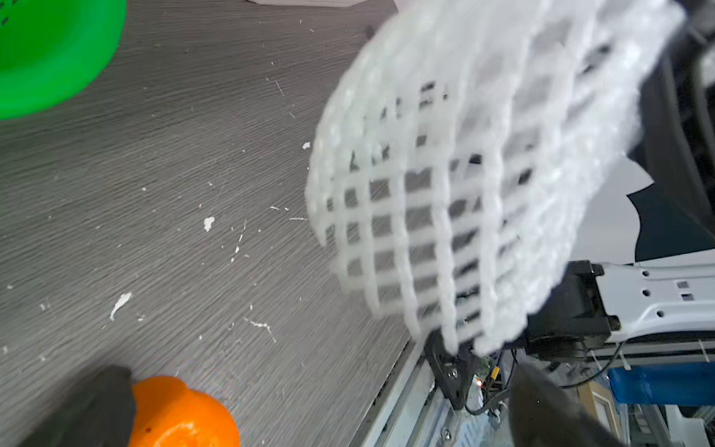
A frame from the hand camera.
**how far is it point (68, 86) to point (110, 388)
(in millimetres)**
101 millimetres.

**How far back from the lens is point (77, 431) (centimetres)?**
7.6 centimetres.

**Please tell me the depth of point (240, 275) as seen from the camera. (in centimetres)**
29.2 centimetres.

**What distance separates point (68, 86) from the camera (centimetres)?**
13.0 centimetres.

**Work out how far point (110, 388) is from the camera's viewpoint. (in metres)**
0.088 metres.

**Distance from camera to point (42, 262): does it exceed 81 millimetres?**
Yes.

